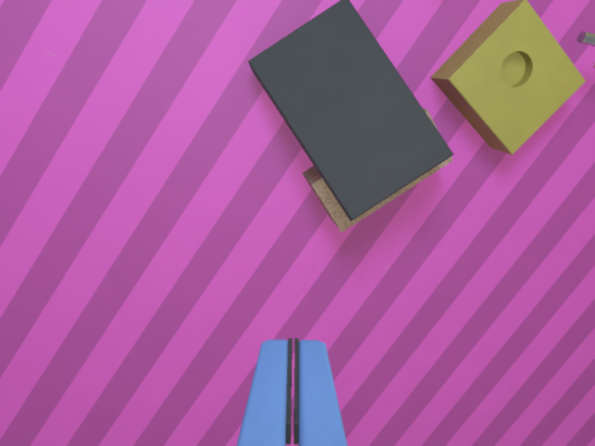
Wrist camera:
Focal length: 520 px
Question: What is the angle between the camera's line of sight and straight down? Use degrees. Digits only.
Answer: 20

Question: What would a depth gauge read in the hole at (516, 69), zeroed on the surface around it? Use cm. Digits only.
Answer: 0.7

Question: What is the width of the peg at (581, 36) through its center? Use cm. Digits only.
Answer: 0.6

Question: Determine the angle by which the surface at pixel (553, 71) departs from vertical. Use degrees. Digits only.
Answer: 90

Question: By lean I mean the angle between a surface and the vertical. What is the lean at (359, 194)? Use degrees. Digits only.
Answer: 66

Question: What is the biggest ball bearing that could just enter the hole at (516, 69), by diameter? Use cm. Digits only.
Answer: 1.9

